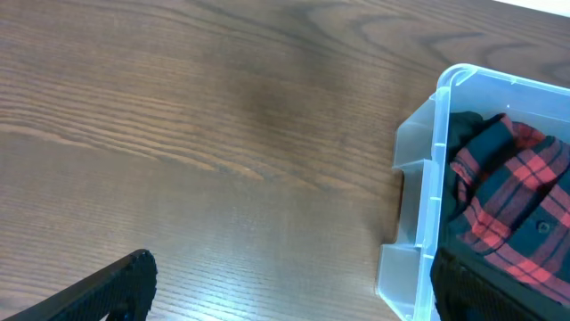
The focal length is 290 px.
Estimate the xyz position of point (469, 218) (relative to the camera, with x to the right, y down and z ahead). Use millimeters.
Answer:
(188, 58, 295)

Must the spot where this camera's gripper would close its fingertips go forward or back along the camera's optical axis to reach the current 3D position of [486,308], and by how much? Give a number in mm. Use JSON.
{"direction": "back", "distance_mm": 33}

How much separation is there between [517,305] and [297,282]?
322mm

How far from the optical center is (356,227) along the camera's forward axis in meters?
0.377

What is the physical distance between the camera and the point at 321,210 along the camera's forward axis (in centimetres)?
37.6

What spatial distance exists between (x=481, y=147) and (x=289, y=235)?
246 mm

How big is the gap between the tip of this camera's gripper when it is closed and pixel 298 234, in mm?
280

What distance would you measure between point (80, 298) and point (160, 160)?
1.058ft

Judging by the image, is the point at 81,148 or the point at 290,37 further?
the point at 290,37

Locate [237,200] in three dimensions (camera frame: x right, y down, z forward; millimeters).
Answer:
(-63, 49, 368)

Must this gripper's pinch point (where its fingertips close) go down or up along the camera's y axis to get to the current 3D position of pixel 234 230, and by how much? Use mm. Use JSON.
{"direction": "down", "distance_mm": 53}

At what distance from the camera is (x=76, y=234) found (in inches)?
13.46

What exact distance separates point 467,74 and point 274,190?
0.246m

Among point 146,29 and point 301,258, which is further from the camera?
point 146,29

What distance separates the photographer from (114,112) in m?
0.371

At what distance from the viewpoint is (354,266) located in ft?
1.207

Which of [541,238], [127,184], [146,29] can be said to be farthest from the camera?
[146,29]

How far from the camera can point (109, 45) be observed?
38.7 cm

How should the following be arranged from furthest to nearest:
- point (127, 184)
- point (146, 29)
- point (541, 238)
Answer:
point (146, 29) → point (127, 184) → point (541, 238)

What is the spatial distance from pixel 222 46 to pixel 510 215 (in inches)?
15.72

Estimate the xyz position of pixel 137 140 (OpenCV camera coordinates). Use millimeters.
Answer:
(-191, -27, 368)

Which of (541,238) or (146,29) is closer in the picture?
(541,238)

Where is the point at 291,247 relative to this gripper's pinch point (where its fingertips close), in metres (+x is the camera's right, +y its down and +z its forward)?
(0.007, 0.075, 0.269)

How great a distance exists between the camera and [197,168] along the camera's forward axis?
369 mm

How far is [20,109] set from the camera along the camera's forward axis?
0.361 m

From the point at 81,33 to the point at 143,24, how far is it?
0.082 metres

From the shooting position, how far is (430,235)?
0.804 ft
